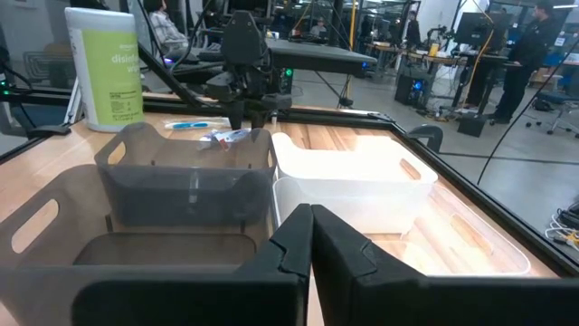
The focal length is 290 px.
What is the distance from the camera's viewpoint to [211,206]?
334mm

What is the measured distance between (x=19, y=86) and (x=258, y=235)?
78.1cm

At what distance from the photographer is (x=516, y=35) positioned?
3606 millimetres

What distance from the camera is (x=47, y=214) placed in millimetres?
266

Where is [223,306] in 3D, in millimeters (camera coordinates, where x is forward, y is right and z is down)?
(33, -7, 16)

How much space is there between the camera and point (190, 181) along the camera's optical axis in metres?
0.318

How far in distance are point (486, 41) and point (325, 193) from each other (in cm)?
419.4

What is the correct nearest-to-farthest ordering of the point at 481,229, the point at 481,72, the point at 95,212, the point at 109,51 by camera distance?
1. the point at 95,212
2. the point at 481,229
3. the point at 109,51
4. the point at 481,72

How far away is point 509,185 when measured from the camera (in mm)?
2515

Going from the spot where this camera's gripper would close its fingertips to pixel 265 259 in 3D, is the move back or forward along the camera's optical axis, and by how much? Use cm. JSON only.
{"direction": "back", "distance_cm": 4.6}

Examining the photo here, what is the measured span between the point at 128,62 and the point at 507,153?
3821 millimetres

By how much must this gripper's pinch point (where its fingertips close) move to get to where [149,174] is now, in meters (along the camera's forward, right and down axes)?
(0.202, -0.161, -0.007)

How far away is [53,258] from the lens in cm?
25.7

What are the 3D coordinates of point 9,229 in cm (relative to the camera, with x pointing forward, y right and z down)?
(21.5, -20.9, 4.9)

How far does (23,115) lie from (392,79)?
5.080 meters

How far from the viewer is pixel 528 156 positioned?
3.198m

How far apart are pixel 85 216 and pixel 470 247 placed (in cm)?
46.0

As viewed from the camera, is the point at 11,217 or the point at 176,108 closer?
the point at 11,217

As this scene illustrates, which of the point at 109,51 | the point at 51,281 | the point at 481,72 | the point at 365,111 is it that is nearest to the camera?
the point at 51,281

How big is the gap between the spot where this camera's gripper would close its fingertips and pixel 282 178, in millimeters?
206

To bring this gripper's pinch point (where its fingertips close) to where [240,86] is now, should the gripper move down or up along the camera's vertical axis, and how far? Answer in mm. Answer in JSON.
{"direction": "up", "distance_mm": 152}

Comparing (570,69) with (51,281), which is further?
(570,69)

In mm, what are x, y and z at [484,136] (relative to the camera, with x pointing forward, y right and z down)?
(3710, 2511, -347)

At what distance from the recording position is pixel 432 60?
358.7 centimetres

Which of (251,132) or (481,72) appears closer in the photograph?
(251,132)

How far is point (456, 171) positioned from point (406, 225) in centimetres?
25.0

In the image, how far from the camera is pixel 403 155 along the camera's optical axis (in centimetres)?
45.0
